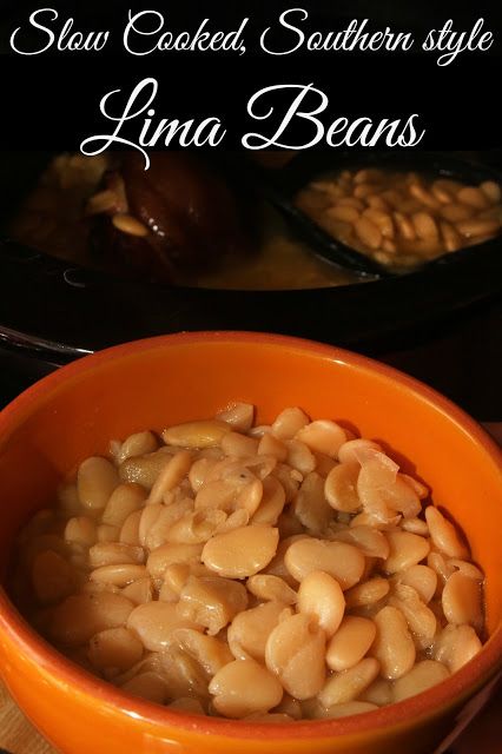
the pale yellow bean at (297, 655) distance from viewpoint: 44.2 centimetres
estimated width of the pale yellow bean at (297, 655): 1.6 centimetres
